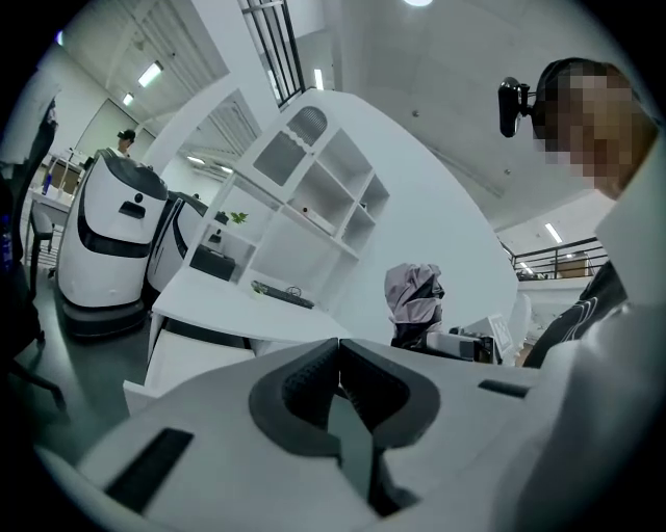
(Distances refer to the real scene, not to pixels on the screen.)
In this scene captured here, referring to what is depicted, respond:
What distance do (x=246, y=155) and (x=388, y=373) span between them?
0.86 meters

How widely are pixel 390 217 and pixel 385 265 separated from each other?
477 mm

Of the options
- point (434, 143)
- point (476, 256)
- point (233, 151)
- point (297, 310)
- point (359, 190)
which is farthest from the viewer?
point (434, 143)

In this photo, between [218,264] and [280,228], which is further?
[280,228]

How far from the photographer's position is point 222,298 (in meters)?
0.54

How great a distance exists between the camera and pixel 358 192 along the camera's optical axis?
104.5 cm

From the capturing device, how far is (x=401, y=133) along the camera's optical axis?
1.58 metres

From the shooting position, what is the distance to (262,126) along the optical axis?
5.343 ft

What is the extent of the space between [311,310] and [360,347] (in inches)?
41.55

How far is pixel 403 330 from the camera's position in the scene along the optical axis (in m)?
0.18

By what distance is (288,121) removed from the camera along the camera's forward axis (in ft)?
2.04

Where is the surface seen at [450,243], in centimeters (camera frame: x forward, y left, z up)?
(140.9, -118.9, 21.2)

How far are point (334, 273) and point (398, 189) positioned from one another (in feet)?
3.60

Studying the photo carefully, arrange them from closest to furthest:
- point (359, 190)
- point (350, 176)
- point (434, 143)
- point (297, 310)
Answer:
1. point (297, 310)
2. point (359, 190)
3. point (350, 176)
4. point (434, 143)

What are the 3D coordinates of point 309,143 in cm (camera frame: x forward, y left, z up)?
(72.7, 13.9, 65.7)

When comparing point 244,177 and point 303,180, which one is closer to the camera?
point 244,177

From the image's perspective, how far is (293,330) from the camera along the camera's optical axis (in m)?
0.65

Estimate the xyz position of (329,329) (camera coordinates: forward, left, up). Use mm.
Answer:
(883, 34, -389)

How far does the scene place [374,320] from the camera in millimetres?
1351

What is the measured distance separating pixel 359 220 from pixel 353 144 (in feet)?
1.88

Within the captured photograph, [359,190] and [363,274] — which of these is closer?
[359,190]

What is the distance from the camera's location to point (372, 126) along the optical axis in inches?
62.26

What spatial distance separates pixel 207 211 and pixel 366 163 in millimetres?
1052
